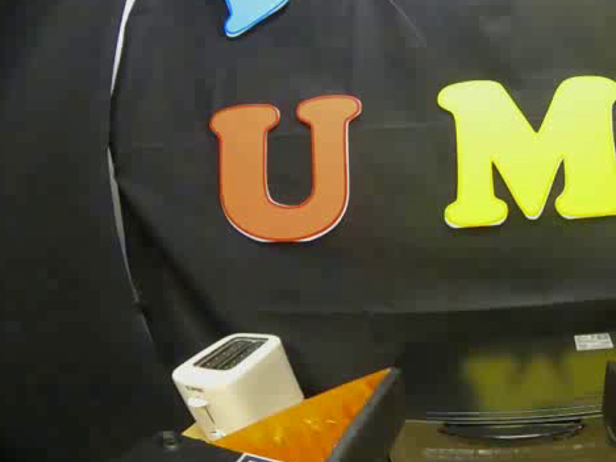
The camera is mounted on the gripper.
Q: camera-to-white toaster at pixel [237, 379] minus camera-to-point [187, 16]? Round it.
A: -10 in.
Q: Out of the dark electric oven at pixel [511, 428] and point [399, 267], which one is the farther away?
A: Point [399, 267].
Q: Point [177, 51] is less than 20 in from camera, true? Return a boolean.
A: False
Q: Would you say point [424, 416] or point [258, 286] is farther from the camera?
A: Point [258, 286].
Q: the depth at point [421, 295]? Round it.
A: 26 in.
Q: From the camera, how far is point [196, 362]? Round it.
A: 24 in.
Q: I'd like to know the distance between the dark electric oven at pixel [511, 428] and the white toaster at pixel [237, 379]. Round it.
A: 15 in.
